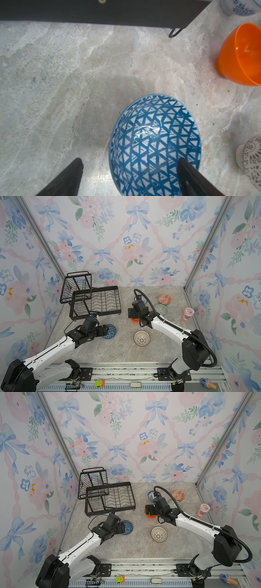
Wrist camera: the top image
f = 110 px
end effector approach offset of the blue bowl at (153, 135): 67 mm.
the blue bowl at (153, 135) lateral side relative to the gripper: Right.
